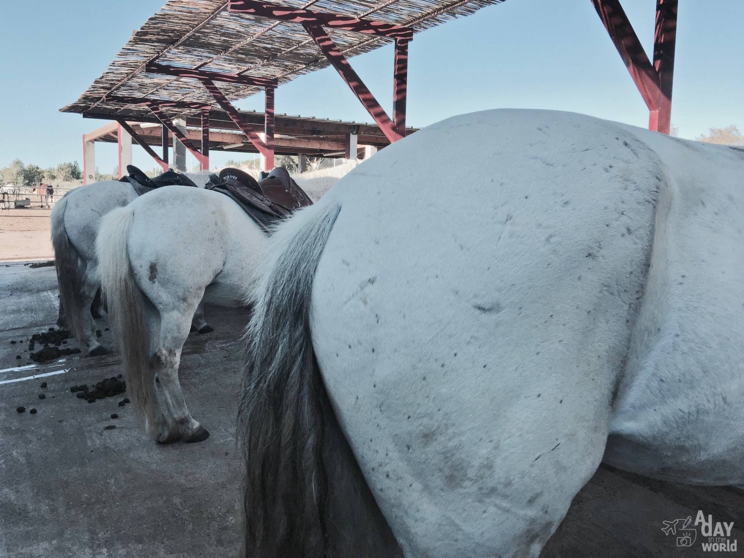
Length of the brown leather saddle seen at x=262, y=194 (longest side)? 0.62 m
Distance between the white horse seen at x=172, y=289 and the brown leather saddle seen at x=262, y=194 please 0.84 m
